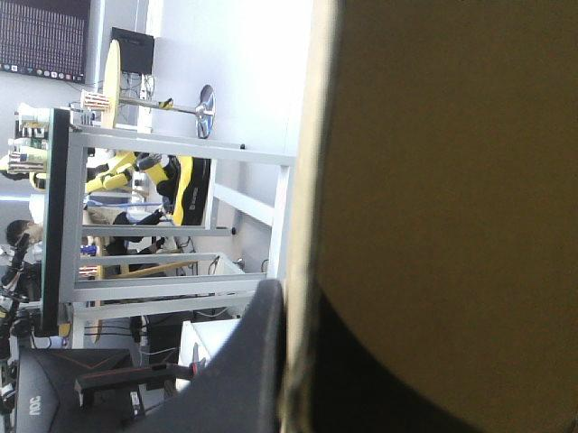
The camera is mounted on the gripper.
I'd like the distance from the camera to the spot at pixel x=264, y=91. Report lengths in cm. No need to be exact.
270cm or so.
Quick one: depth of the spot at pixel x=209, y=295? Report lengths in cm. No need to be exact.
224cm, roughly.
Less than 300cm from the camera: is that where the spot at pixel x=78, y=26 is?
No.
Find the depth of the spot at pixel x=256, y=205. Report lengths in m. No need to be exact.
2.57m.
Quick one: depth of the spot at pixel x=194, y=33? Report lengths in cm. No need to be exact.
I'd estimate 405cm.
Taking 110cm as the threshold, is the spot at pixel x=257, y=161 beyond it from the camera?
Yes.
